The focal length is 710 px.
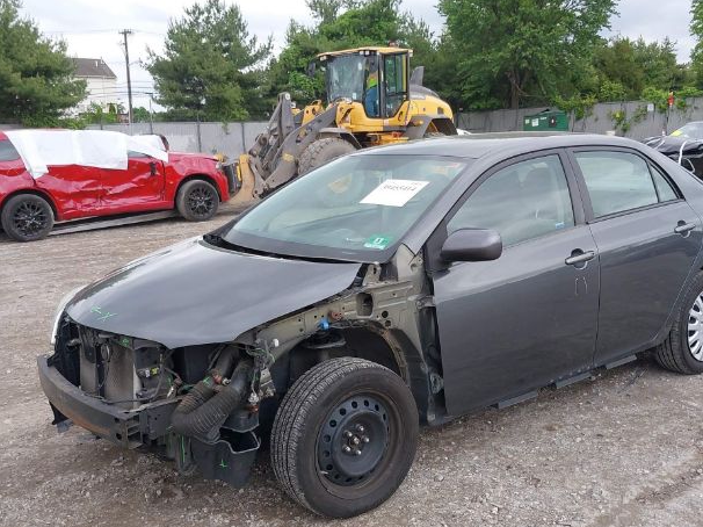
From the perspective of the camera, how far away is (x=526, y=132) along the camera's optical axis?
14.9 feet

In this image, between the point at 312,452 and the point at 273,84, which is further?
the point at 273,84

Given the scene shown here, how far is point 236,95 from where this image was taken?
4228 cm

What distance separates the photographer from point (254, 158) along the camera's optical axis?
1508cm

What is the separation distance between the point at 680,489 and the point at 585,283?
1.14 meters

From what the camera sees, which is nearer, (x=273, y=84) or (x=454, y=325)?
(x=454, y=325)

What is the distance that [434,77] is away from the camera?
48.6 meters

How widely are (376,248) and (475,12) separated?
42.5 metres

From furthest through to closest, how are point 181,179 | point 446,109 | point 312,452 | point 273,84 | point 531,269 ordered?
point 273,84 → point 446,109 → point 181,179 → point 531,269 → point 312,452

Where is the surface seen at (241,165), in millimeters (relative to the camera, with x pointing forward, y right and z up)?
(14003, -2141, 1911)

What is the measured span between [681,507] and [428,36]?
51.0m

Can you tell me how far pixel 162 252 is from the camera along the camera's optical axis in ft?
13.6

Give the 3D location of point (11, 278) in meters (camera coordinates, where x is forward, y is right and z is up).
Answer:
(8.61, -4.10, -0.18)

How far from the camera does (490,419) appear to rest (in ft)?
13.8

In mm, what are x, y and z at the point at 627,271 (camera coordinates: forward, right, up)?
(4113, 1601, -45)

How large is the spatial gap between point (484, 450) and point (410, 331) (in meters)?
0.94

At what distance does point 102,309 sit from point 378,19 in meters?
48.6

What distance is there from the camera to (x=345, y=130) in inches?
543

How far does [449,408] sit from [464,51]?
4415 centimetres

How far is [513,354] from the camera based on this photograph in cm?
362

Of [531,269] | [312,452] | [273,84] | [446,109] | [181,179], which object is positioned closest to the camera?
[312,452]

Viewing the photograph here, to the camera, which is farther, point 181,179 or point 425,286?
point 181,179

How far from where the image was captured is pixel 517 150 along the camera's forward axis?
3950 millimetres
